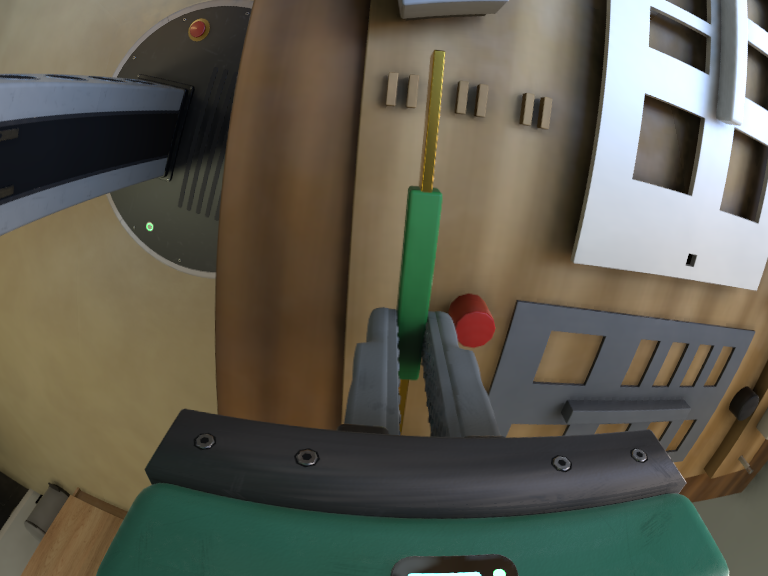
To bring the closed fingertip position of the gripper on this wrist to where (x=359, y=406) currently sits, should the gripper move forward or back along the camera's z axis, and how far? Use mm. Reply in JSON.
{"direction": "back", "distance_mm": 63}

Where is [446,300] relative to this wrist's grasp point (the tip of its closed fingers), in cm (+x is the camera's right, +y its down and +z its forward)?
(2.4, -1.1, 4.8)

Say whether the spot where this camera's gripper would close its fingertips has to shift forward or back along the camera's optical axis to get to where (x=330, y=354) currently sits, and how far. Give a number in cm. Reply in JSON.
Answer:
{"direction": "forward", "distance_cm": 7.3}

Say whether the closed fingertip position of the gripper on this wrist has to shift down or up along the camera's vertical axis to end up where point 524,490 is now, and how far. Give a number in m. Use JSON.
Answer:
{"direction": "down", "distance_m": 0.019}

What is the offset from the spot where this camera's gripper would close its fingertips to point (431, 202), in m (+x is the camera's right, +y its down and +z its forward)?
(0.006, -0.048, -0.030)

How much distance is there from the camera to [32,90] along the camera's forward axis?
0.853ft

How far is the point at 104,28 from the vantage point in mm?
753

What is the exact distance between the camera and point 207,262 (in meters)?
0.756

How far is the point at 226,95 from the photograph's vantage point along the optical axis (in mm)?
622

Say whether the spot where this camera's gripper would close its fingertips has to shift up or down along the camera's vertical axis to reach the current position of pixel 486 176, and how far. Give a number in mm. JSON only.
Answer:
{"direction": "up", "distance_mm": 73}

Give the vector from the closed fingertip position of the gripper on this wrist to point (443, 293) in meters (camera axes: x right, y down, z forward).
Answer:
(0.022, -0.015, 0.047)

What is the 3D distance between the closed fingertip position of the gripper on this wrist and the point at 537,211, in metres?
0.095

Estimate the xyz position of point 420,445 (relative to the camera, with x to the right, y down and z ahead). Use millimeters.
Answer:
(7, 31, 73)

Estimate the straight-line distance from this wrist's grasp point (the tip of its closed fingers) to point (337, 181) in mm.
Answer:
86

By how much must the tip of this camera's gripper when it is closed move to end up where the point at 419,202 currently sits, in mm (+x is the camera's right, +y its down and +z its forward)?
(2, -48, -30)

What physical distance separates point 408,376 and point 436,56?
0.125 metres

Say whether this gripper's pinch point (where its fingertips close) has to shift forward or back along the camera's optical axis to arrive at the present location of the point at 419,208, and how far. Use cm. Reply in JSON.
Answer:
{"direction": "back", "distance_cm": 2.9}

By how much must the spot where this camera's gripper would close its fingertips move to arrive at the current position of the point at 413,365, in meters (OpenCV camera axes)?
(0.002, 0.014, -0.003)
